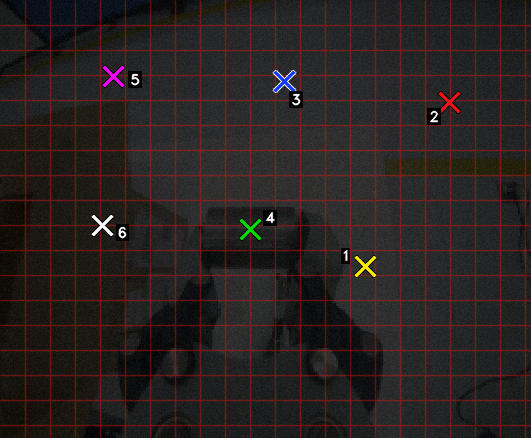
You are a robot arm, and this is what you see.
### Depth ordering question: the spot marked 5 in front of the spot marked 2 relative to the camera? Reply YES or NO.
NO.

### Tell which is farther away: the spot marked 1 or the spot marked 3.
The spot marked 3.

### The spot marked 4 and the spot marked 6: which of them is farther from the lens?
The spot marked 6.

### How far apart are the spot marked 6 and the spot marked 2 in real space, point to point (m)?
1.609 m.

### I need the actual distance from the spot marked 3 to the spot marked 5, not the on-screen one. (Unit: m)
1.419 m.

